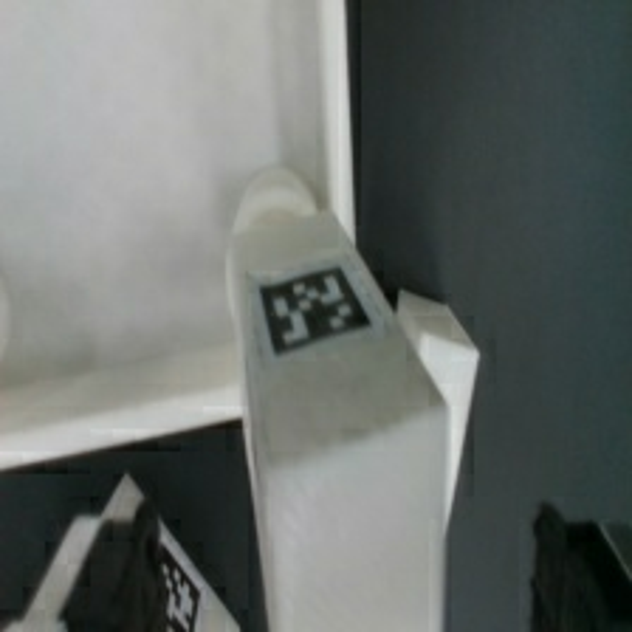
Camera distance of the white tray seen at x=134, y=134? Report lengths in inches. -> 6.1
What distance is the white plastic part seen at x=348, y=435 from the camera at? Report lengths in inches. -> 2.8
